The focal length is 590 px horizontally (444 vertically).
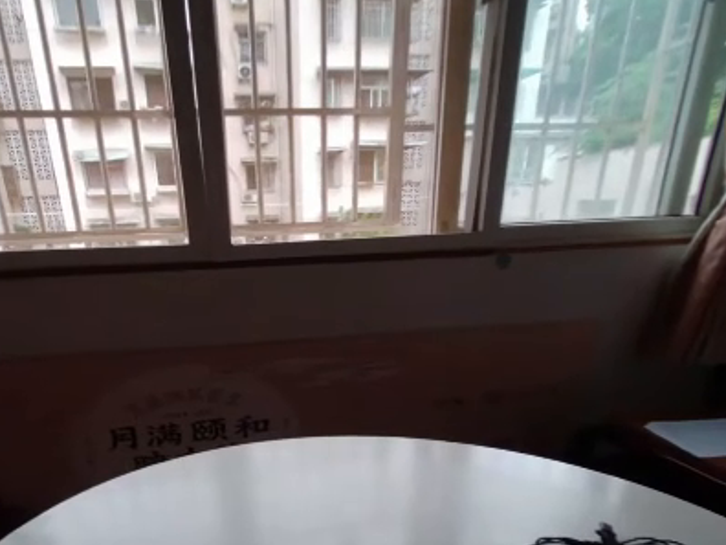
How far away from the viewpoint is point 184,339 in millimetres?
1402

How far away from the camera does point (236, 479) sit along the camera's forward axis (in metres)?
1.796

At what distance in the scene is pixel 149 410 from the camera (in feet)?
4.487

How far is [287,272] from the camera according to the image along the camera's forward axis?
1510 mm

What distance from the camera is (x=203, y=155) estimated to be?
1378 millimetres

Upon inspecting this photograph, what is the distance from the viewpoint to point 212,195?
1402 mm

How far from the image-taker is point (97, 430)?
133.9cm
